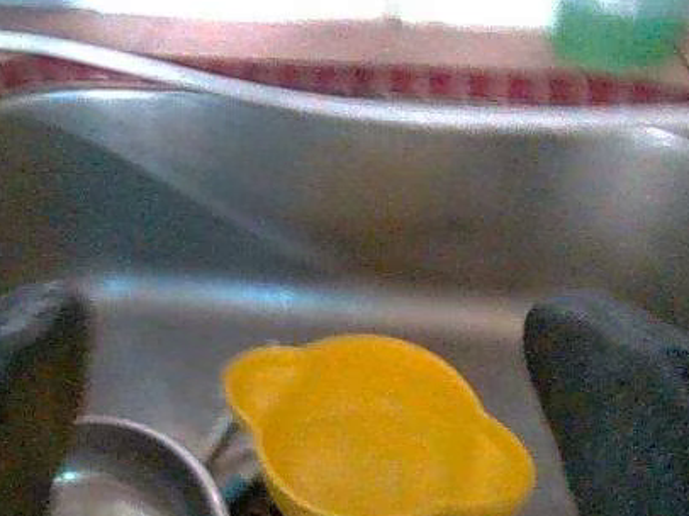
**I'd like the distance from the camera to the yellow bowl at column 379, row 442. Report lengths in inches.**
11.7 inches or so.

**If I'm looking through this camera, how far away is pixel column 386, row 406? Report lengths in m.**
Somewhere near 0.310 meters.

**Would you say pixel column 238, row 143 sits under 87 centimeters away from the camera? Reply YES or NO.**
YES.

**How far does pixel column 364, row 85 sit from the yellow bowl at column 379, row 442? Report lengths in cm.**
Estimated: 17.1 centimeters.

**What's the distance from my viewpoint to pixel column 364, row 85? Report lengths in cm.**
Pixel column 364, row 85 sits about 34.2 centimeters away.

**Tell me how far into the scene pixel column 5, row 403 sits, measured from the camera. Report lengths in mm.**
Roughly 64 millimeters.

